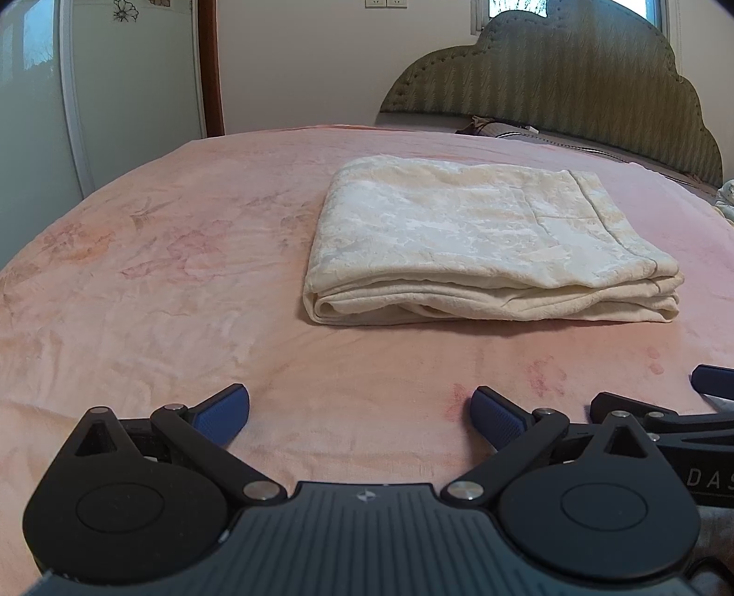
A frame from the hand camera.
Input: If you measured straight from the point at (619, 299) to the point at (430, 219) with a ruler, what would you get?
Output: ~14.7 cm
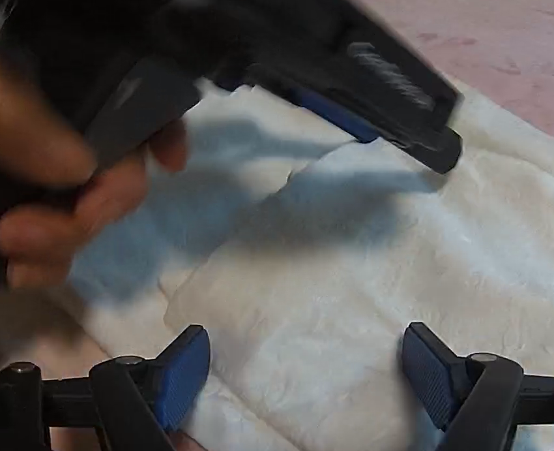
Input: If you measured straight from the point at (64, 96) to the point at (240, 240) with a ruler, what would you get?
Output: ~10.4 cm
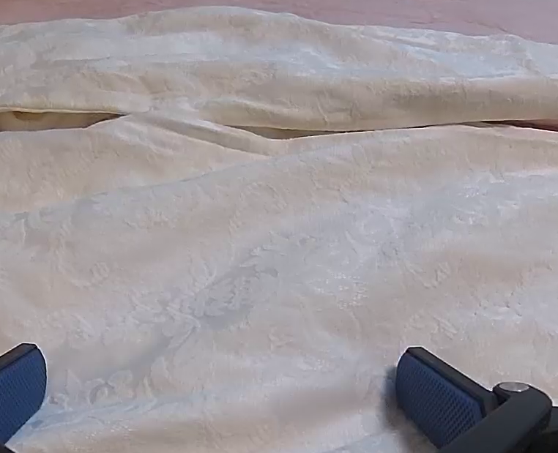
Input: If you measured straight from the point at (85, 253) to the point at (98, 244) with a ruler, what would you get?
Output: ~0.6 cm
